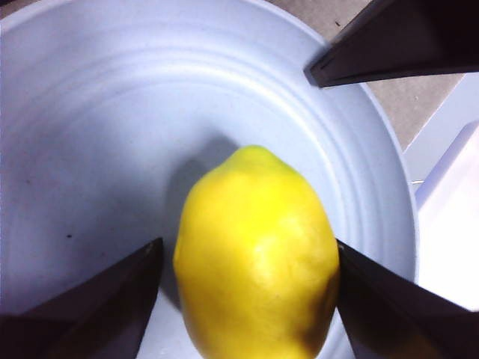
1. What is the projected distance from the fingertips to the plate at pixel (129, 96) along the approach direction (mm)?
40 mm
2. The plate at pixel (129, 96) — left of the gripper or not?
yes
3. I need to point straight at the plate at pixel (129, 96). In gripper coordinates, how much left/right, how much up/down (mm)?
51 mm to the left, then 53 mm up
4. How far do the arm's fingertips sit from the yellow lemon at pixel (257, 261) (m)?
0.041 m
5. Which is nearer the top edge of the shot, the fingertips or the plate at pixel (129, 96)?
the plate at pixel (129, 96)
